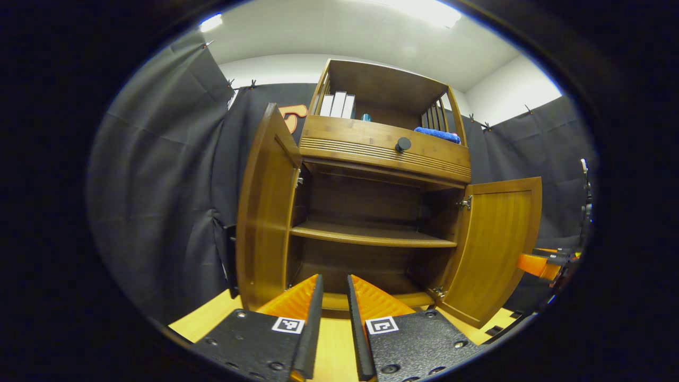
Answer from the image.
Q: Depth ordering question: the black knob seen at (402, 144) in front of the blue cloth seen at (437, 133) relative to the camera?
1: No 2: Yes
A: 2
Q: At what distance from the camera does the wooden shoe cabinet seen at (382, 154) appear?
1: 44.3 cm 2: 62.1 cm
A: 1
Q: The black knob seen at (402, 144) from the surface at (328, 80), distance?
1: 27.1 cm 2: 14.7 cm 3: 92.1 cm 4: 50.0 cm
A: 4
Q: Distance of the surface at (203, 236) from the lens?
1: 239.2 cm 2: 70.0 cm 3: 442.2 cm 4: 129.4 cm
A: 2
